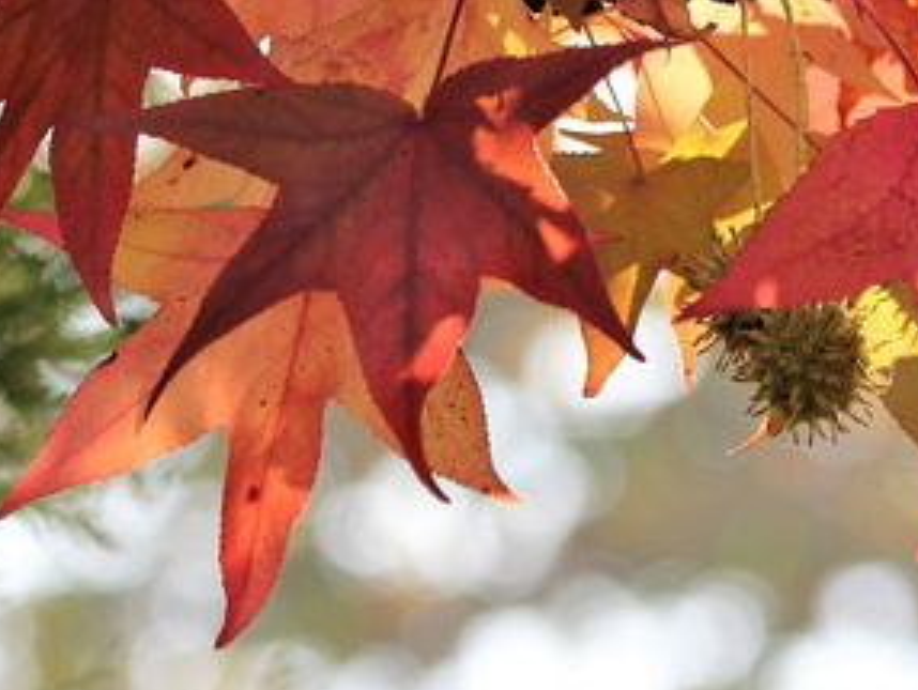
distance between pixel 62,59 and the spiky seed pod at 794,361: 12 cm.
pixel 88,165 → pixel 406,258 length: 5 cm.
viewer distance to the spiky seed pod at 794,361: 52 cm.
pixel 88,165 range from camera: 48 cm.
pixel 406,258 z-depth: 45 cm.
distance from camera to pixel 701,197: 53 cm.
